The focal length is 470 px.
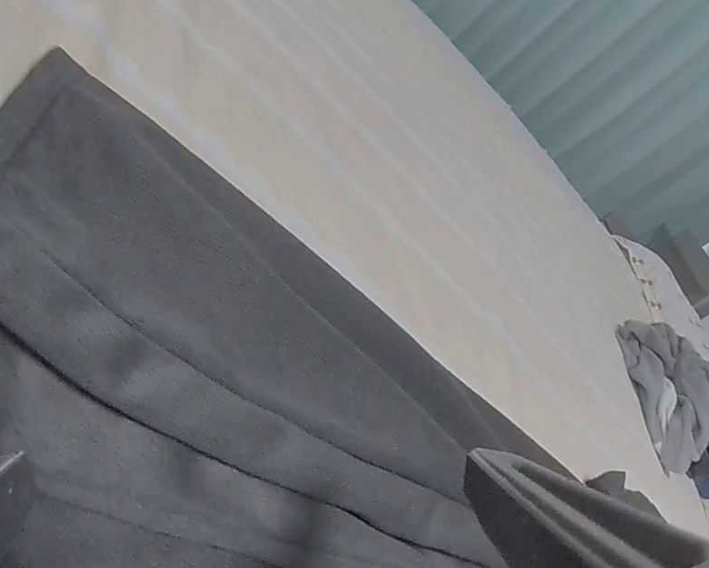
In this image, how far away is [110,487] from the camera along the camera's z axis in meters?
0.096

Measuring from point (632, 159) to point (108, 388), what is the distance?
6.370ft

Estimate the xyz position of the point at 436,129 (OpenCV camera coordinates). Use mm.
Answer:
(93, -167, 508)

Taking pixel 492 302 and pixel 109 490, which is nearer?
pixel 109 490

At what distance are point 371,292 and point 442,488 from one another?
0.101 metres

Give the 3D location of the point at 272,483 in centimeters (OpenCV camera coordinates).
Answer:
(-2.2, 5.8, 13.1)

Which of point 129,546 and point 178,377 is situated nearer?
point 129,546

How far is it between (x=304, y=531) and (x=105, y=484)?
0.062 meters

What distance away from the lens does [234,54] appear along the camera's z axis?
26.4 cm

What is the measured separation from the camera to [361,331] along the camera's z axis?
19.1cm

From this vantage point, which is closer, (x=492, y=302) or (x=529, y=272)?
(x=492, y=302)

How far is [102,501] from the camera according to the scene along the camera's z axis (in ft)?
0.307

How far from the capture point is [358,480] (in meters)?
0.156

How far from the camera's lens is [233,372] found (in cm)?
13.3

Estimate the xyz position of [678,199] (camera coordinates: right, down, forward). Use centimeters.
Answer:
(127.6, -29.3, 170.1)

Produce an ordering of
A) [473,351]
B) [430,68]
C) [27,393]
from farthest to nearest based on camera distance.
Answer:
[430,68]
[473,351]
[27,393]

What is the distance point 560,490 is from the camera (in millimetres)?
80

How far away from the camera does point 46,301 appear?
9.6 cm

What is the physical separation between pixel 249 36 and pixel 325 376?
0.244m

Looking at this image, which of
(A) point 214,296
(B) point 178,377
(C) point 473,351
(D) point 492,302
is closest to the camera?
(B) point 178,377

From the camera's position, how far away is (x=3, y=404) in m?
0.083

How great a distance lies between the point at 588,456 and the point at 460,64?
0.895 metres

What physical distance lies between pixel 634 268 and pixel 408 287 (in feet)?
4.623
